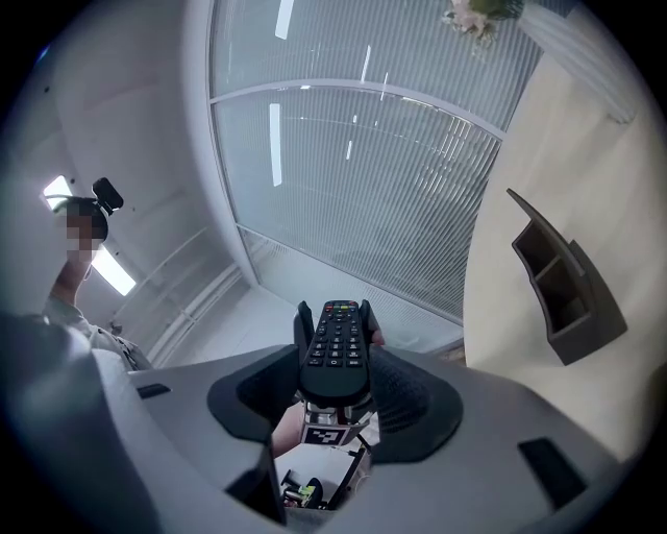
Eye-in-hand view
Depth reading at the spot at column 353, row 375? Answer in a sentence.
Its depth is about 8.7 cm.

Which is nearer in depth, the spot at column 359, row 338 or the spot at column 385, row 240? Answer in a sentence.
The spot at column 359, row 338 is nearer the lens.

What distance is the slim black plastic remote control at column 336, row 350 from the camera at? Tell me briefly.
Maybe 10.2 cm.

Taking the spot at column 434, row 250 as the reference, how far behind it is the spot at column 374, row 294 in depth? Answer in a sentence.
I'd say 46.1 cm.

Taking depth into account, what's the distance between the spot at column 374, row 294 and the slim black plastic remote control at column 336, row 350? Answer in a sentence.
That's roughly 119.4 cm.

